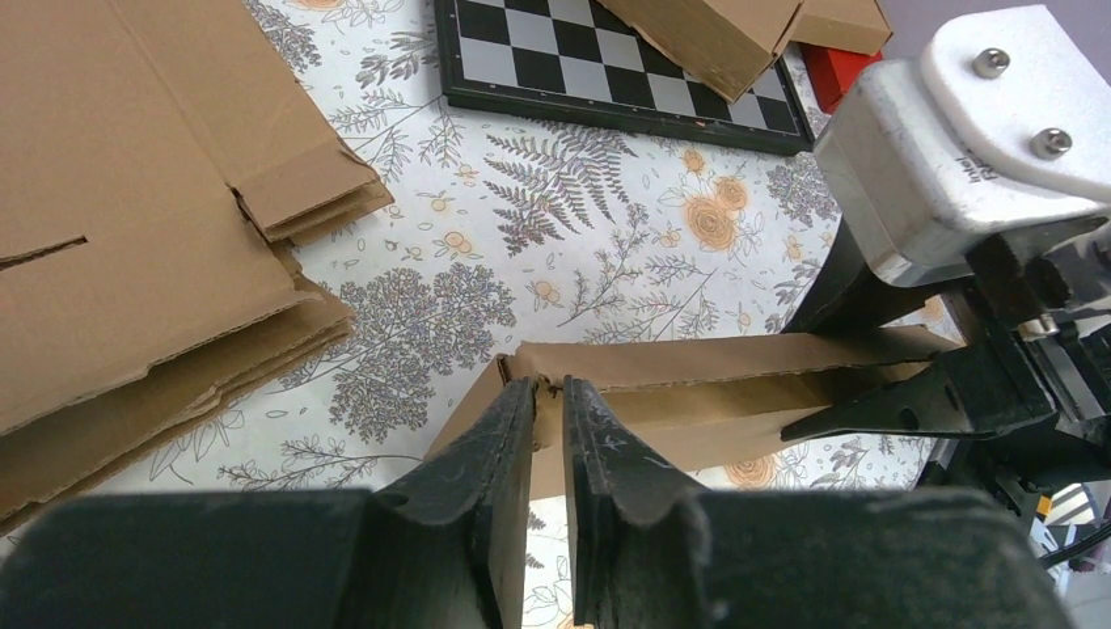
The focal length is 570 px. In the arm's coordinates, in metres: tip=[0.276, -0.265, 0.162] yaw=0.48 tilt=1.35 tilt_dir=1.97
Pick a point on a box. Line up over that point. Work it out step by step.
Box: at (704, 396)
Going straight down, the gripper lands at: (441, 486)
Error right in the image ≈ 0.063 m
Error up in the image ≈ 0.012 m
Image right, in the arm's axes = (cos(yaw), sin(yaw)) = (cos(0.48), sin(0.48)) = (0.887, 0.462)
Image up, in the arm's axes = (-sin(yaw), cos(yaw)) = (-0.462, 0.887)
Move = error right · image right + error up · image up = 0.063 · (0.887, 0.462) + 0.012 · (-0.462, 0.887) = (0.050, 0.040) m
Goal = tip + move = (0.276, -0.265) + (0.050, 0.040) = (0.326, -0.225) m
Distance to move = √(0.050² + 0.040²) = 0.064 m
Lined up already (within 0.02 m)? 0.064 ≥ 0.02, so no
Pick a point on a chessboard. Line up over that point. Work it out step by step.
Chessboard: at (541, 58)
Going straight down, the gripper lands at: (441, 486)
Error right in the image ≈ 0.036 m
Error up in the image ≈ 0.283 m
Image right, in the arm's axes = (cos(yaw), sin(yaw)) = (cos(0.48), sin(0.48)) = (0.887, 0.462)
Image up, in the arm's axes = (-sin(yaw), cos(yaw)) = (-0.462, 0.887)
Move = error right · image right + error up · image up = 0.036 · (0.887, 0.462) + 0.283 · (-0.462, 0.887) = (-0.099, 0.268) m
Goal = tip + move = (0.276, -0.265) + (-0.099, 0.268) = (0.177, 0.003) m
Distance to move = √((-0.099)² + 0.268²) = 0.286 m
Lined up already (within 0.02 m)? 0.286 ≥ 0.02, so no
